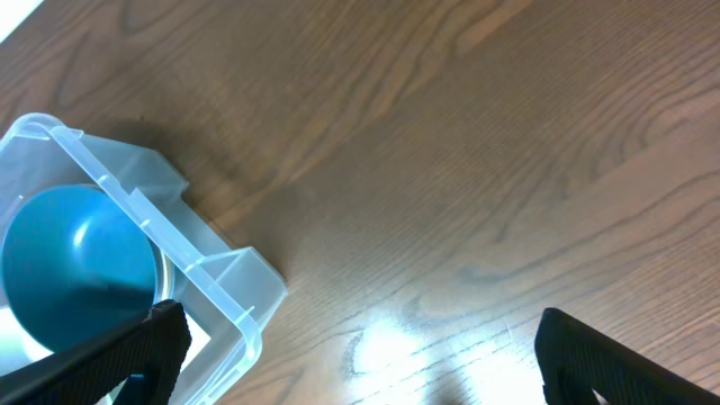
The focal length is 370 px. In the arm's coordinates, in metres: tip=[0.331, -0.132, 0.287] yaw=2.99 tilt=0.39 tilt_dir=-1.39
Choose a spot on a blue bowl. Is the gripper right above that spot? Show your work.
Blue bowl: pixel (79, 254)
Where the gripper would land: (396, 218)
Offset right in the image ≈ -0.353 m
Offset up in the image ≈ -0.044 m
Image right, in the arm's axes = (cos(yaw), sin(yaw)) = (cos(2.99), sin(2.99)) = (-0.989, 0.151)
Image up, in the arm's axes = (-sin(yaw), cos(yaw)) = (-0.151, -0.989)
Move = offset right × image right + offset up × image up = -0.353 × (-0.989, 0.151) + (-0.044) × (-0.151, -0.989) = (0.356, -0.010) m
Goal = tip + move = (0.331, -0.132) + (0.356, -0.010) = (0.687, -0.142) m
Distance to move = √(0.356² + (-0.010)²) = 0.356 m
Lined up (within 0.02 m)? 0.356 ≥ 0.02, so no
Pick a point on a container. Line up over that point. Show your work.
Container: pixel (228, 287)
Where the gripper would land: (396, 218)
Offset right in the image ≈ -0.143 m
Offset up in the image ≈ -0.054 m
Image right, in the arm's axes = (cos(yaw), sin(yaw)) = (cos(2.99), sin(2.99)) = (-0.989, 0.151)
Image up, in the arm's axes = (-sin(yaw), cos(yaw)) = (-0.151, -0.989)
Move = offset right × image right + offset up × image up = -0.143 × (-0.989, 0.151) + (-0.054) × (-0.151, -0.989) = (0.150, 0.032) m
Goal = tip + move = (0.331, -0.132) + (0.150, 0.032) = (0.481, -0.100) m
Distance to move = √(0.150² + 0.032²) = 0.153 m
Lined up before moving (within 0.02 m)? 0.153 ≥ 0.02, so no
